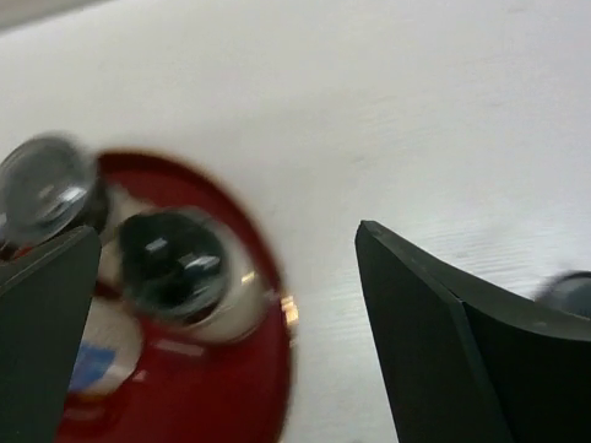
Moving straight along its axis, the tool tip reaches the level of the grey-lidded jar @ [48, 192] after 71 millimetres.
The lateral correction needed for the round red tray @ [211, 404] is to the left.
The grey-lidded jar @ [48, 192] is positioned to the gripper's left.
